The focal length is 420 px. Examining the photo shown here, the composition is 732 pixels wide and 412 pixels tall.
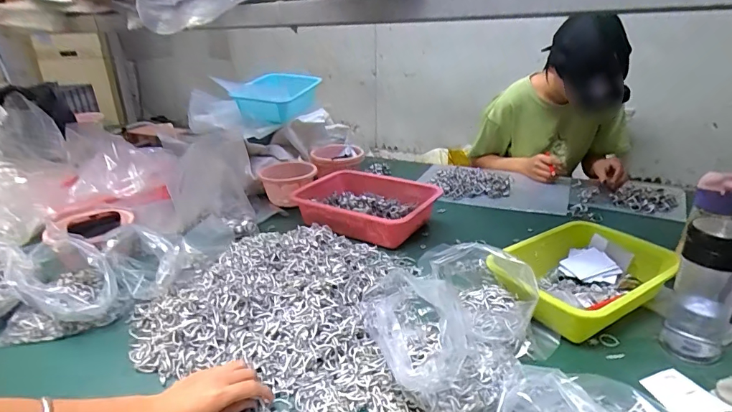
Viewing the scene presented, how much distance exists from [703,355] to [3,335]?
0.991 m

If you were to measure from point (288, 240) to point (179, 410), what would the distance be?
0.378 meters

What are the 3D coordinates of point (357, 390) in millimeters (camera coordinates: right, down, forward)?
(-10, 227, 518)

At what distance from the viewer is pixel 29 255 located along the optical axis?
68.1cm

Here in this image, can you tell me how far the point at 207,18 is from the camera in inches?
23.01

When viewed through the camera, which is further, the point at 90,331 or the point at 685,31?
the point at 685,31

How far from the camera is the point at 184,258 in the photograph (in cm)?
83.0

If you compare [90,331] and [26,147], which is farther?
[26,147]

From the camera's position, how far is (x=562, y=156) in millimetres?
1232

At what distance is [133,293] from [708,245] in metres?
0.833

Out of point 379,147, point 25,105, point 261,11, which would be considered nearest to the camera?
point 261,11

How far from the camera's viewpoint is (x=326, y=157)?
1161 millimetres

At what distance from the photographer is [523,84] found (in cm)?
112.7

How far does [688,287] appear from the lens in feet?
1.816

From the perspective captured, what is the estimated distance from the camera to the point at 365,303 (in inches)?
24.96

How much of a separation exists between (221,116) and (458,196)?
0.675 meters

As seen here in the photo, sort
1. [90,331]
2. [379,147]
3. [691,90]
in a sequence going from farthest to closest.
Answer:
1. [379,147]
2. [691,90]
3. [90,331]

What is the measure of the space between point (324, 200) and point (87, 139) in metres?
0.750

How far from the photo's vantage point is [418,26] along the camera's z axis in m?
1.660

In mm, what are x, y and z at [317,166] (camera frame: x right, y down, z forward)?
(-130, -107, 1127)

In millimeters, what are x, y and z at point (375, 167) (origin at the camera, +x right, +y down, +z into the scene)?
(30, -118, 1290)

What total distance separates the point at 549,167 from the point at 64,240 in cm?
106.8

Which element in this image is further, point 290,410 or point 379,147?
point 379,147
